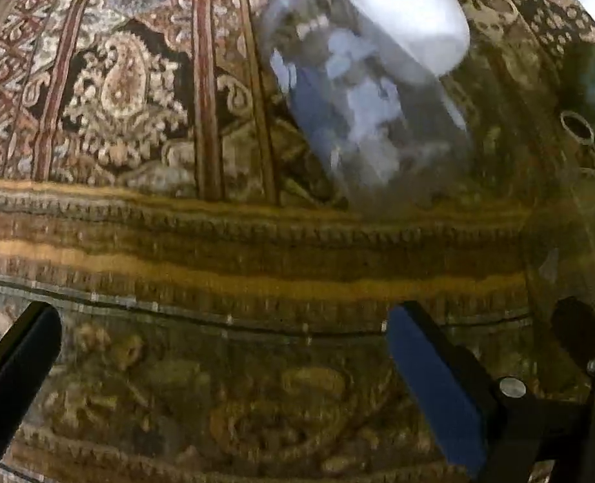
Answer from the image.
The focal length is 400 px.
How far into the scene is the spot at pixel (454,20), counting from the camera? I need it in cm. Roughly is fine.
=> 19 centimetres
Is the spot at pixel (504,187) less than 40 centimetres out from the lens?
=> yes
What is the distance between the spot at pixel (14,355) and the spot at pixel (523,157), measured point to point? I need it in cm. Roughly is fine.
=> 28 centimetres
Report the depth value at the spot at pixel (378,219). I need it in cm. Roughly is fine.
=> 21 centimetres
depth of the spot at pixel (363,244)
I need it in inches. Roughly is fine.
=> 8 inches
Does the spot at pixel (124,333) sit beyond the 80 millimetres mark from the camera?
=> yes
